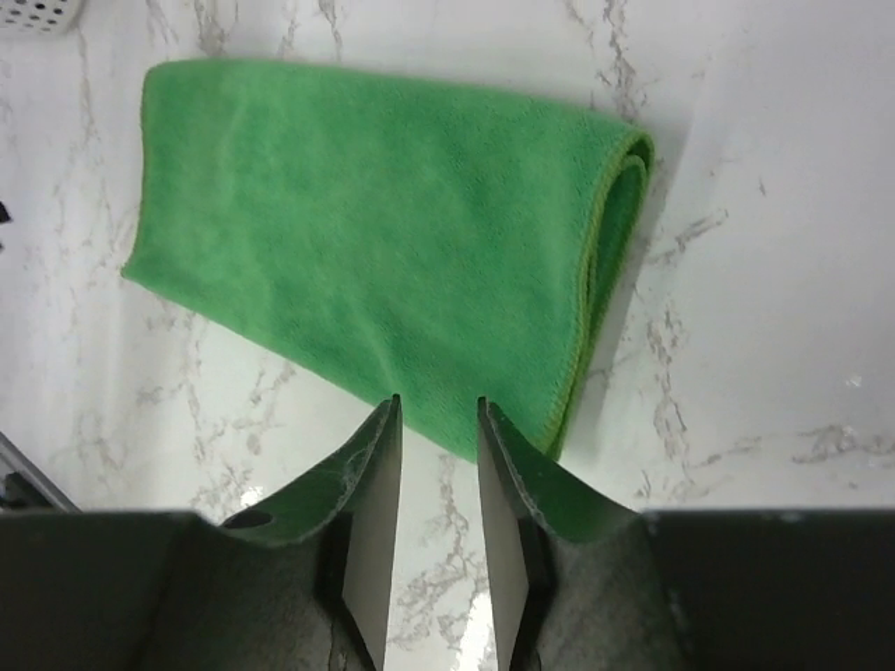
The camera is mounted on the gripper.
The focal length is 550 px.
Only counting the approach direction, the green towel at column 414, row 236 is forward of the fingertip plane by 11 cm.
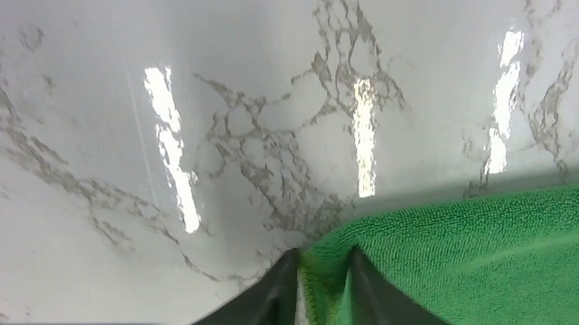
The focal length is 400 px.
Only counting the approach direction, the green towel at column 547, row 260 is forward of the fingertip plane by 1 cm.
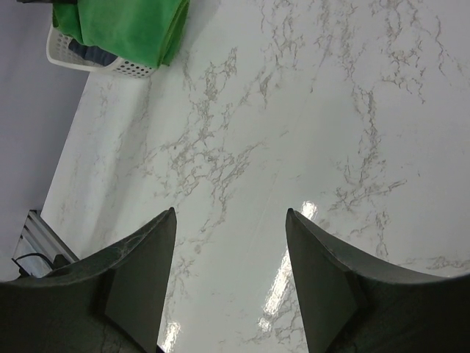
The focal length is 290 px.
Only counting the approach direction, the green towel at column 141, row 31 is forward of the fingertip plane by 39 cm.
